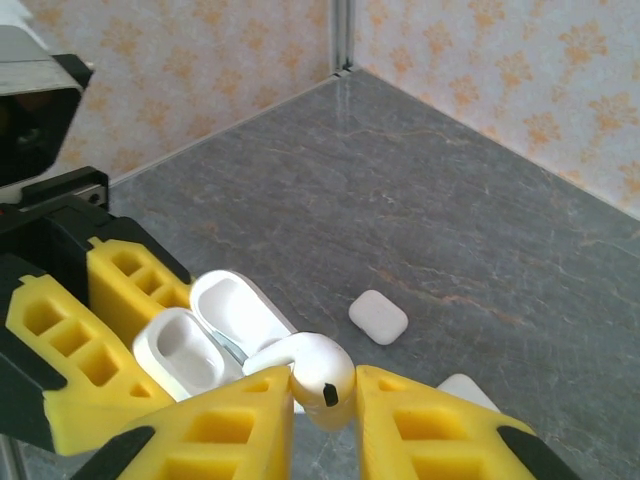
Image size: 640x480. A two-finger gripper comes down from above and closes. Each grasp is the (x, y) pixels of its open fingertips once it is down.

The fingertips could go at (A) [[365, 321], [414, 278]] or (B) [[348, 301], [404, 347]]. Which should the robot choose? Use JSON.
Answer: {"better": "B", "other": "finger_hits_object"}

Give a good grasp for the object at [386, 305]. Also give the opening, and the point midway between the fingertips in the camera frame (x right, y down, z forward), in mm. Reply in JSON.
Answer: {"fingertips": [[357, 340], [396, 302]], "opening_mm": 65, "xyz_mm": [58, 91, 424]}

